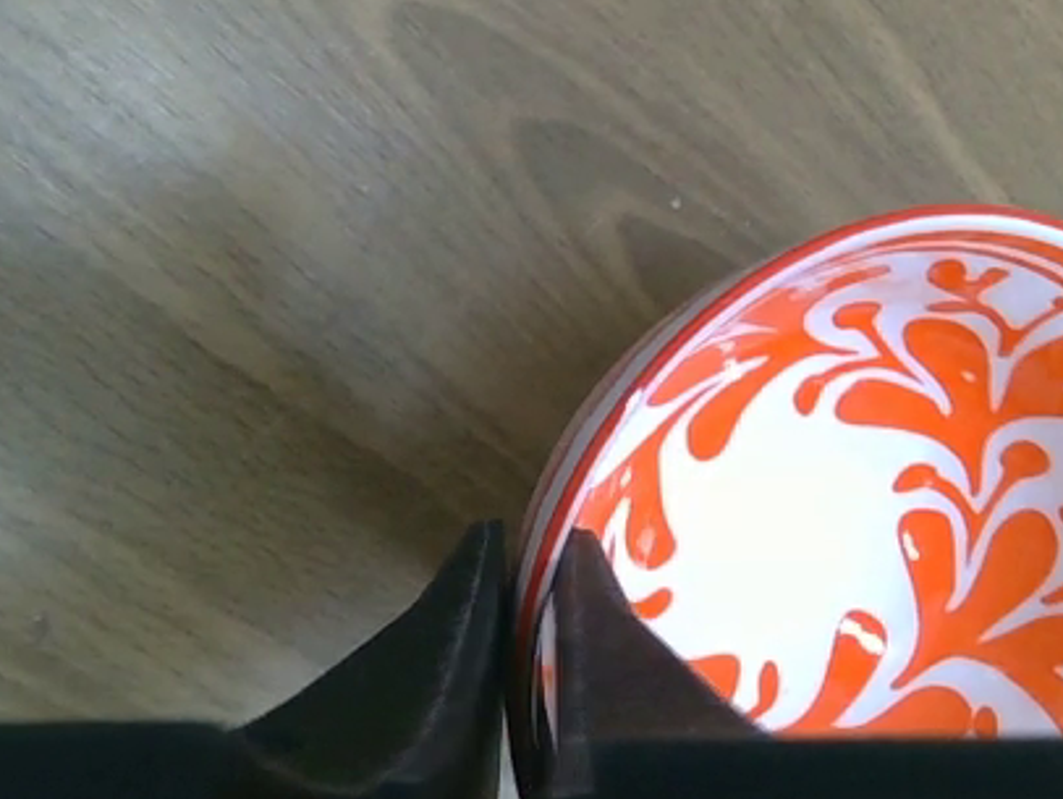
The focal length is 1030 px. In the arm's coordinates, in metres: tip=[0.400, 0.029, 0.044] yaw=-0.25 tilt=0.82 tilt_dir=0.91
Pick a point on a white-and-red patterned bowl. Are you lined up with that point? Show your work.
White-and-red patterned bowl: pixel (915, 480)
Spot straight below the gripper: (480, 516)
Gap right in the image ≈ 0.070 m
Gap up in the image ≈ 0.005 m
Image right, in the arm's axes = (cos(yaw), sin(yaw)) = (cos(-0.25), sin(-0.25)) = (0.969, -0.247)
Image up, in the arm's axes = (-sin(yaw), cos(yaw)) = (0.247, 0.969)
Move = gap right × image right + gap up × image up = 0.070 × (0.969, -0.247) + 0.005 × (0.247, 0.969) = (0.069, -0.012) m
New position = tip + move = (0.400, 0.029) + (0.069, -0.012) = (0.469, 0.017) m
Length of the move = √(0.069² + (-0.012)²) = 0.070 m
Lined up (within 0.02 m)? 0.070 ≥ 0.02, so no
